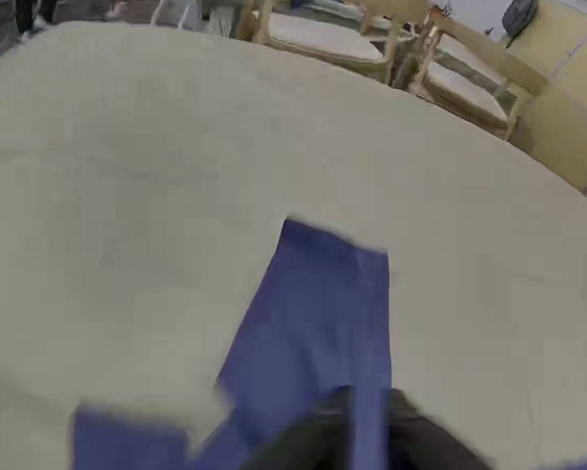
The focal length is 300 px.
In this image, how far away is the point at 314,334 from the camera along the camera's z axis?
0.674ft

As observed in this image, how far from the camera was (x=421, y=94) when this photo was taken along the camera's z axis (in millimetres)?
1052

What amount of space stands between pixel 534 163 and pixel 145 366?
1001 mm

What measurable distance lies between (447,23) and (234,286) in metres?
1.172

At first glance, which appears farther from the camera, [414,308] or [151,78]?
[151,78]

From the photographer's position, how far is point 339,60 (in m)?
0.851

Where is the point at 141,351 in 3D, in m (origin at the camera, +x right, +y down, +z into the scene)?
(-0.115, 0.080, 0.199)

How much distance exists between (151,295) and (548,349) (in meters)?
0.452

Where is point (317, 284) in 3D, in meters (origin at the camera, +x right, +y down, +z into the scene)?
(0.018, 0.039, 0.236)

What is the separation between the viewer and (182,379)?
19.4cm

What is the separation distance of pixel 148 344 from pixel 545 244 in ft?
2.012

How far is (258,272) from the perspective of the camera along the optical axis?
262mm

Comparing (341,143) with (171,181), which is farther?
(341,143)

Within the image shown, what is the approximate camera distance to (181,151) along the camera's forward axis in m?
0.333

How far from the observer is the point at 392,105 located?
57.0cm

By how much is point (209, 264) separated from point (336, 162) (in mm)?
217

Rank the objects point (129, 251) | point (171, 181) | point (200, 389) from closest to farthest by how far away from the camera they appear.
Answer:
point (200, 389), point (129, 251), point (171, 181)

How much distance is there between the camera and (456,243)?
35.2 cm

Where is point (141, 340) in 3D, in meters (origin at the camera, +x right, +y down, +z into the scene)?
(-0.116, 0.073, 0.204)

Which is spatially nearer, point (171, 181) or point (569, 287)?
point (171, 181)

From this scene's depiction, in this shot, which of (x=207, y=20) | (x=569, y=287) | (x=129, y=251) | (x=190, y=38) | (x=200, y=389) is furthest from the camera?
(x=207, y=20)

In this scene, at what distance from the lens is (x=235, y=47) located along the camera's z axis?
56.1 cm

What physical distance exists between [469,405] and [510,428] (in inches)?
2.43
